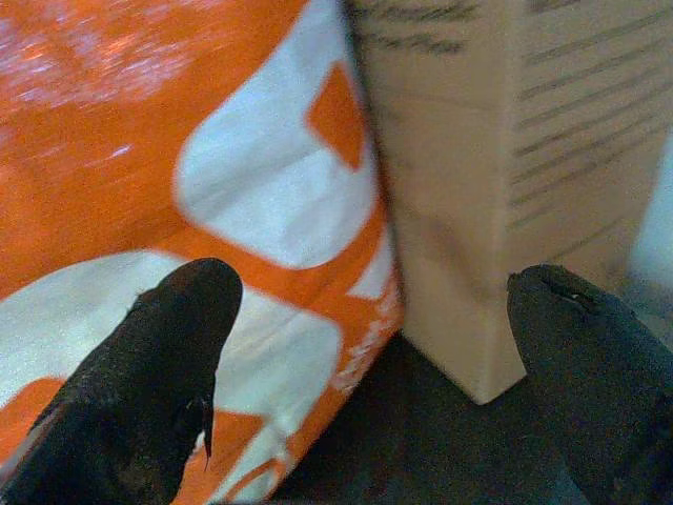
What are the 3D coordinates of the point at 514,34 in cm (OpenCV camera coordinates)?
(8.0, -10.0, 19.4)

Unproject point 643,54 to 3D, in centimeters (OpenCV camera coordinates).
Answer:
(16.4, -10.8, 23.1)

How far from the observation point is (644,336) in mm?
67

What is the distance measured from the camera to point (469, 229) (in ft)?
0.92

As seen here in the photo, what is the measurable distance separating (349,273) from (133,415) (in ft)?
0.72

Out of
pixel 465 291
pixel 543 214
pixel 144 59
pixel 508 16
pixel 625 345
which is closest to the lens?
pixel 625 345

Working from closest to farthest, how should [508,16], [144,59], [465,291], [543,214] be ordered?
[144,59], [508,16], [543,214], [465,291]

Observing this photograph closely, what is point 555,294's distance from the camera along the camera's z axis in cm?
8.1

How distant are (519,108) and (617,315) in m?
0.17

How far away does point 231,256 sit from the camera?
0.21 meters

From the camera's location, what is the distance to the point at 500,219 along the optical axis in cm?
25.5

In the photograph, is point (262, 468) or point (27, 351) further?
point (262, 468)

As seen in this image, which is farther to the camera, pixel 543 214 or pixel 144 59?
pixel 543 214

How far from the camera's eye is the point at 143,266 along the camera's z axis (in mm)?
189

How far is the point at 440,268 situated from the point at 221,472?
0.667ft

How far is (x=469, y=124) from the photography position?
0.790 ft

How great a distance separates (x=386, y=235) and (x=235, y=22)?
6.75 inches

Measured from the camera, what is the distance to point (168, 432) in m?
0.07

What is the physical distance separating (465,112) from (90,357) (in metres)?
0.23

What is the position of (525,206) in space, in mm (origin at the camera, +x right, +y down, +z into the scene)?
(109, -28, 251)

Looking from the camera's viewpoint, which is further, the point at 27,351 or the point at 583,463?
the point at 27,351

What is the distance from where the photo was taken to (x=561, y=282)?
0.271ft

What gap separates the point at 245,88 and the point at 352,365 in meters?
0.21
